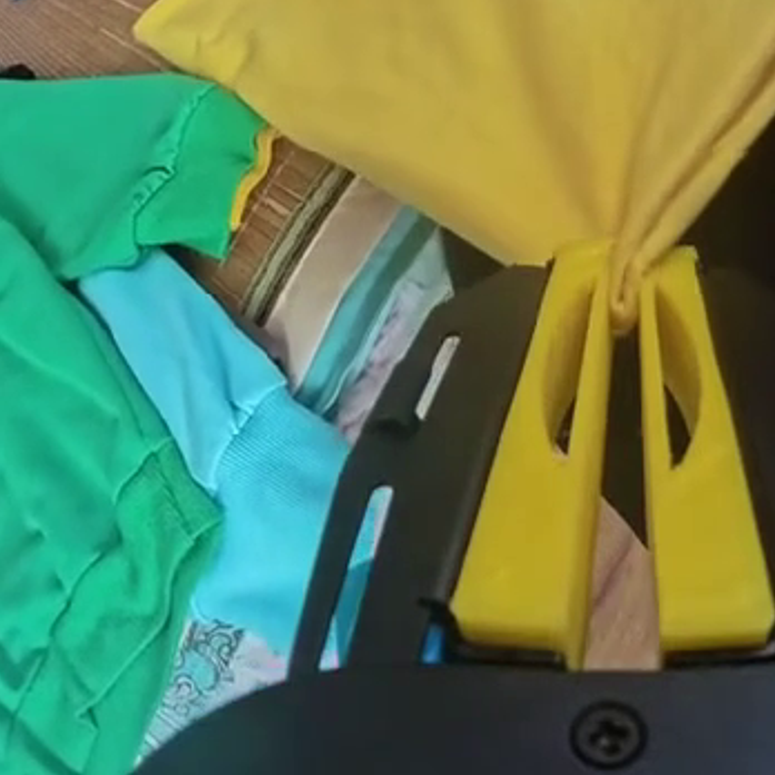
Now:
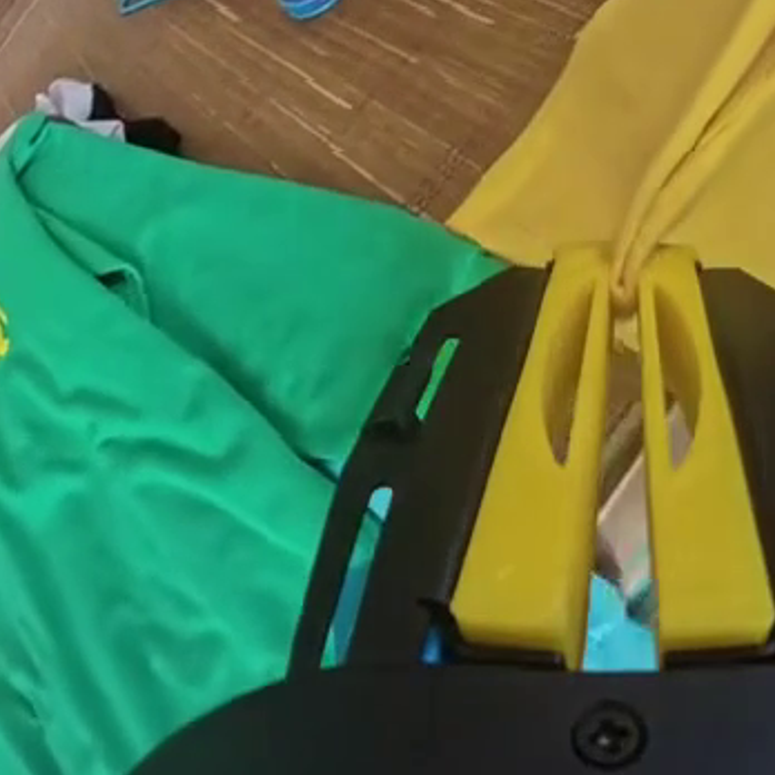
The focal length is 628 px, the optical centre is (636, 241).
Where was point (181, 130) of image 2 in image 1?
[36, 68]
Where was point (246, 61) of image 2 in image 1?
[93, 6]
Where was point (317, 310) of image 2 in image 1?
[97, 165]
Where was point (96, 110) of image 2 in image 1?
out of view
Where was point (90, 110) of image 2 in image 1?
out of view
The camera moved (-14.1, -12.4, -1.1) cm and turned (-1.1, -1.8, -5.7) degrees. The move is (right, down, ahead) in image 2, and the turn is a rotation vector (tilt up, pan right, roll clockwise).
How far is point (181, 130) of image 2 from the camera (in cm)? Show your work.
In image 1: (36, 68)
Lens distortion: too large to triangulate
Depth ~ 42.8 cm
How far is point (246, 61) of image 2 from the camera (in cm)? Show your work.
In image 1: (93, 6)
Lens distortion: too large to triangulate
Depth ~ 44.4 cm
